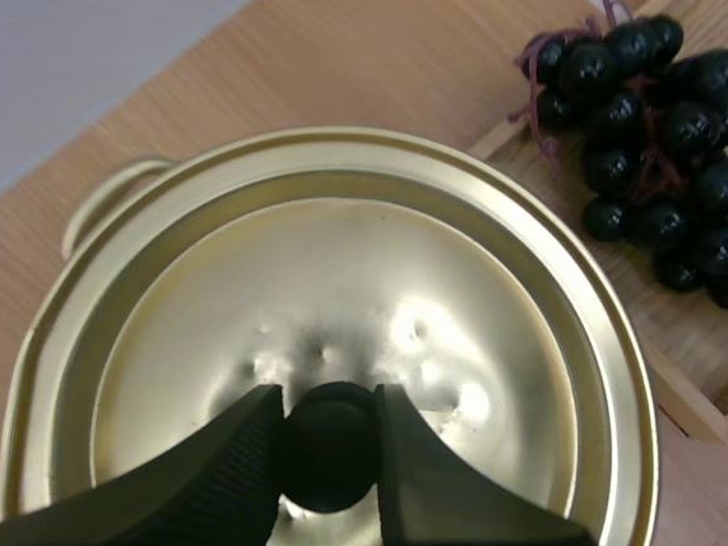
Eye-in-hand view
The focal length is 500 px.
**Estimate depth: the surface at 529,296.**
Approximately 145 mm

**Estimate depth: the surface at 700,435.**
Approximately 203 mm

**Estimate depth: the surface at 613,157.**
Approximately 195 mm

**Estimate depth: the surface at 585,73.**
Approximately 185 mm

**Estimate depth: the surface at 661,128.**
Approximately 185 mm

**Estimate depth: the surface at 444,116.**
Approximately 250 mm

